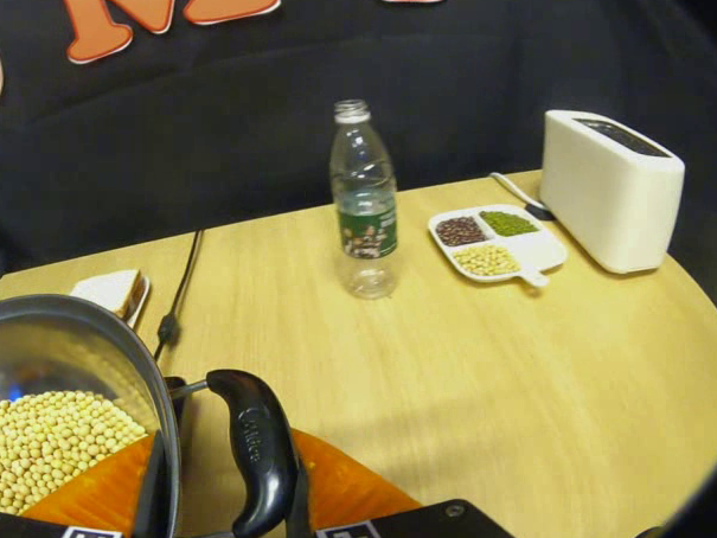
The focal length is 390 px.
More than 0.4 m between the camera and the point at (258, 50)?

Yes

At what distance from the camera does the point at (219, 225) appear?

0.678 m

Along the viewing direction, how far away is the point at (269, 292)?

0.462 m

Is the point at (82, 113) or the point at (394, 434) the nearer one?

The point at (394, 434)

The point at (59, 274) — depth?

0.519 m

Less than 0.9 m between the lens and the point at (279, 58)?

Yes

